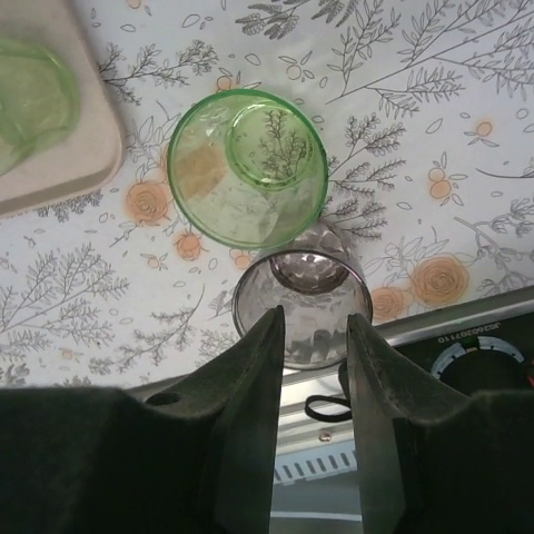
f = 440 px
* **the pale pink tray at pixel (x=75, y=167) axial distance ahead of gripper:** 14.3 centimeters.
* **the floral cloth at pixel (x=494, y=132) left or right of hand:** Right.
* **approach-axis distance from the gripper tips to the floral cloth:** 14.6 centimeters.
* **the pale pink tray side-to-side offset from the jaws:** Left: 15.5 centimeters.
